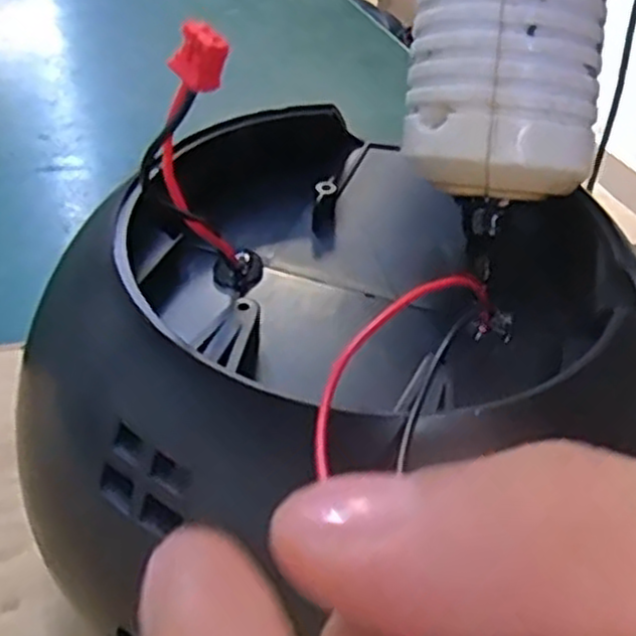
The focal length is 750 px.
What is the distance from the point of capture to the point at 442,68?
0.133 m

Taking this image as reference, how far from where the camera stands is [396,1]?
49.03 inches

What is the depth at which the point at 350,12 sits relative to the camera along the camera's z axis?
0.526 meters

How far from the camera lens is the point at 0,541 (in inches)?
7.73

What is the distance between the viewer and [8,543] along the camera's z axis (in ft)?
0.644

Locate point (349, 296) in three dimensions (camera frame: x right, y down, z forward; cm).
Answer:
(0.7, -0.5, 15.5)

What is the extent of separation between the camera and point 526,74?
0.415 feet

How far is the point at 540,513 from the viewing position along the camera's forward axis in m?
0.071

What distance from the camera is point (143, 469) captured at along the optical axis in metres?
0.116

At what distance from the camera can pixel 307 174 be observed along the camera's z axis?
0.624 feet
